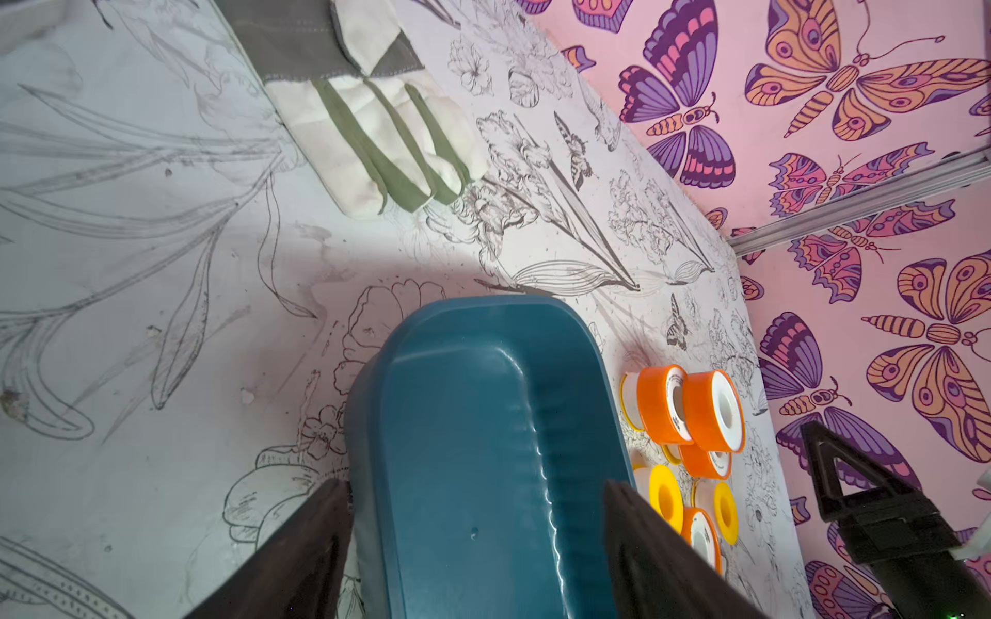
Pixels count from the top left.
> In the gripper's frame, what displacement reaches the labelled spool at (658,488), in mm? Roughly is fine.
Right: 162 mm, down: 193 mm, forward: 147 mm.
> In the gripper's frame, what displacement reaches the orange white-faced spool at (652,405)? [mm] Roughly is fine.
Right: 158 mm, down: 133 mm, forward: 182 mm.
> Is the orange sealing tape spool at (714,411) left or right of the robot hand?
Right.
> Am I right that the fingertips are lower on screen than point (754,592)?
No.
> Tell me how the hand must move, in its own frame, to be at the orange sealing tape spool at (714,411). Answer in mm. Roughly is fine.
Right: 204 mm, down: 126 mm, forward: 167 mm.
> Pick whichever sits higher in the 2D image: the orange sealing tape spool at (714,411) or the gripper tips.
The orange sealing tape spool at (714,411).
